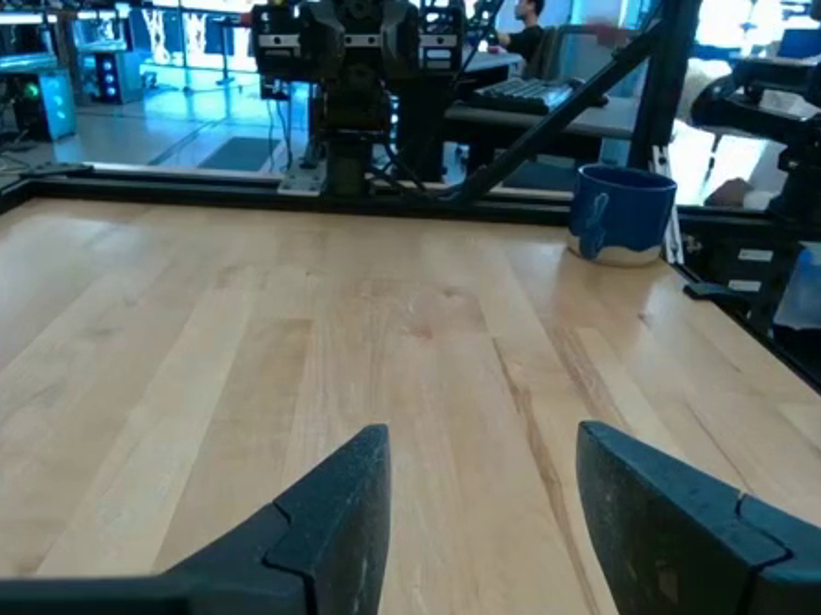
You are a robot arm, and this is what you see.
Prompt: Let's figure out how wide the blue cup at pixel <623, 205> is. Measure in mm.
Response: 95 millimeters

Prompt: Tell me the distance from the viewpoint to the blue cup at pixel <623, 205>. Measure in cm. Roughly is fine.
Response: 60 centimeters

